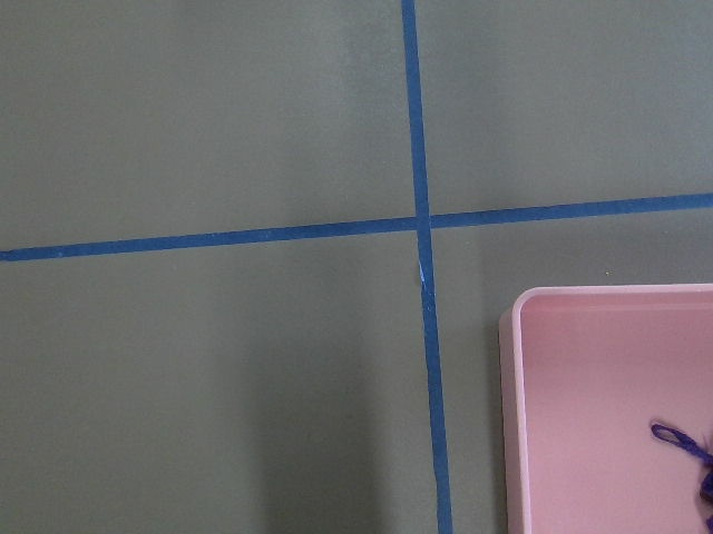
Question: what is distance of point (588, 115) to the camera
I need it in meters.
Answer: around 0.378 m

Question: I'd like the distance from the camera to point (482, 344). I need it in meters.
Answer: around 0.370 m

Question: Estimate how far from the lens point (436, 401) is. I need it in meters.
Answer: around 0.370 m

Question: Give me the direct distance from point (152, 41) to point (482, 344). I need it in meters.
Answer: around 0.357 m

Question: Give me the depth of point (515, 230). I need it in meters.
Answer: around 0.376 m

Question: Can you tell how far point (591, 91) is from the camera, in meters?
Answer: around 0.379 m

